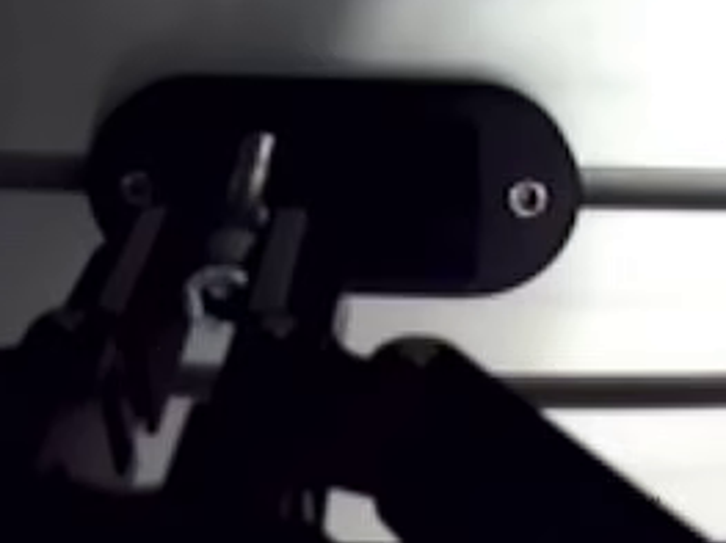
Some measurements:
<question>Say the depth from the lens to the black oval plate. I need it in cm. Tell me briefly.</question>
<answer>21.2 centimetres or so.</answer>
